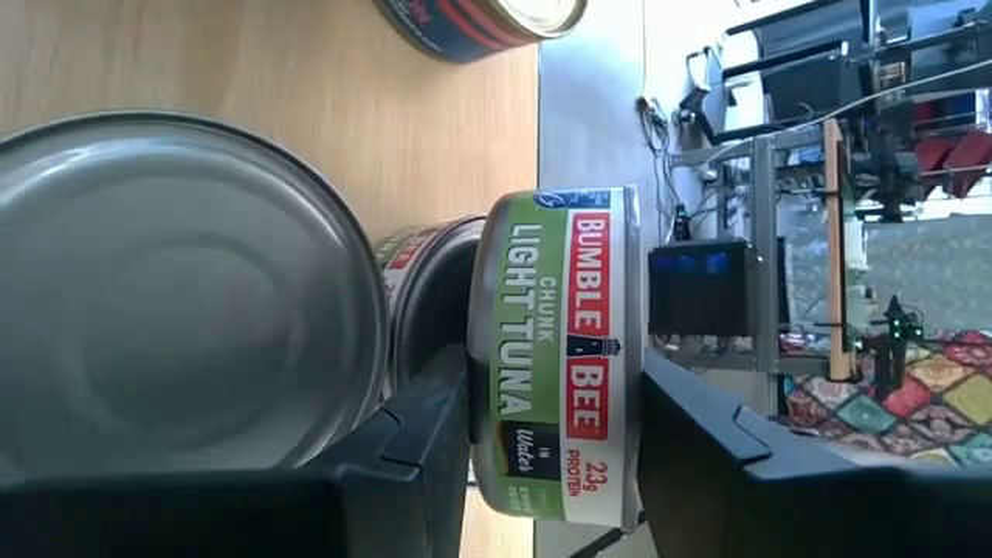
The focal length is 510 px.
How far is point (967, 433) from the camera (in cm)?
361.5
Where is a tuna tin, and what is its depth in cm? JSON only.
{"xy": [558, 349], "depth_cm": 8.4}
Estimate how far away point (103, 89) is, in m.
0.112
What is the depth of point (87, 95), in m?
0.110
